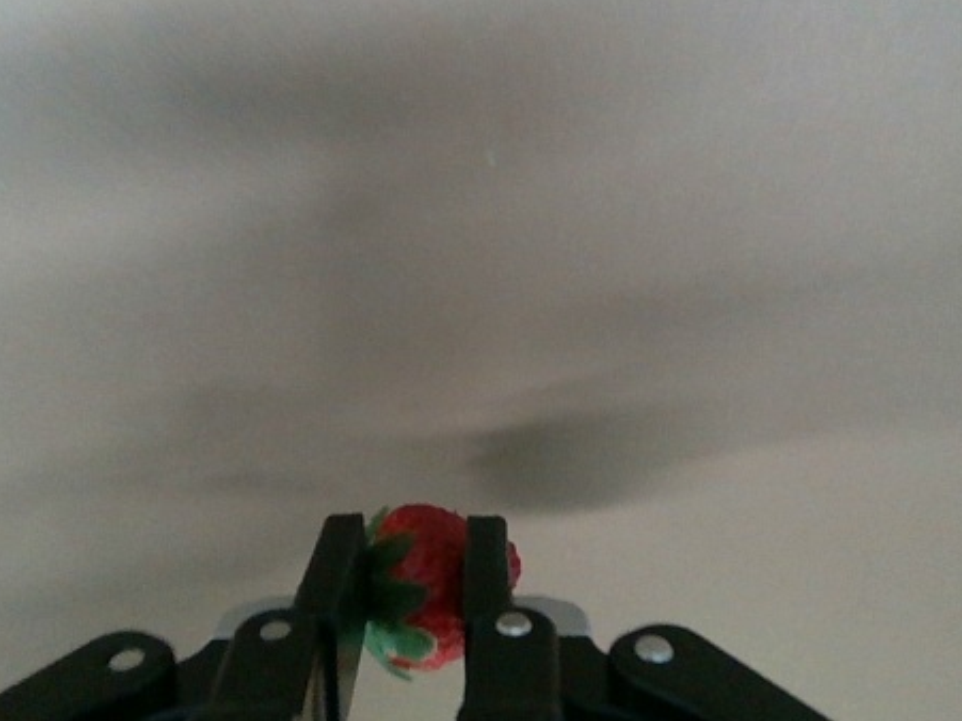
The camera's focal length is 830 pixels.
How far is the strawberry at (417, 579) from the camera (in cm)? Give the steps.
Actual size ~ 3.0 cm
Edge pixels: (417, 504), (417, 668)
Size in the image = 668 - 504 = 164 px
Distance = focal length * actual size / size in the image = 830 * 3.0 / 164 = 15.2 cm
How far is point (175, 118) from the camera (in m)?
0.16
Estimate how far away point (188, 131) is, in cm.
16.1
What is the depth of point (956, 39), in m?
0.15
